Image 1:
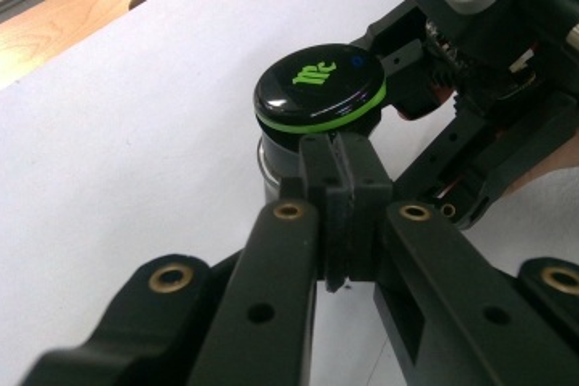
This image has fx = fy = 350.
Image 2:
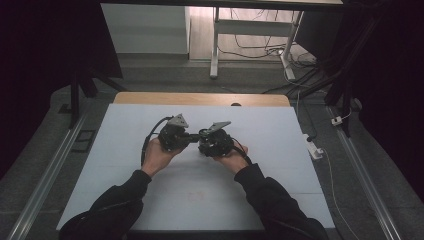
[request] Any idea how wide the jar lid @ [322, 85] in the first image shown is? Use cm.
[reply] 4.1 cm
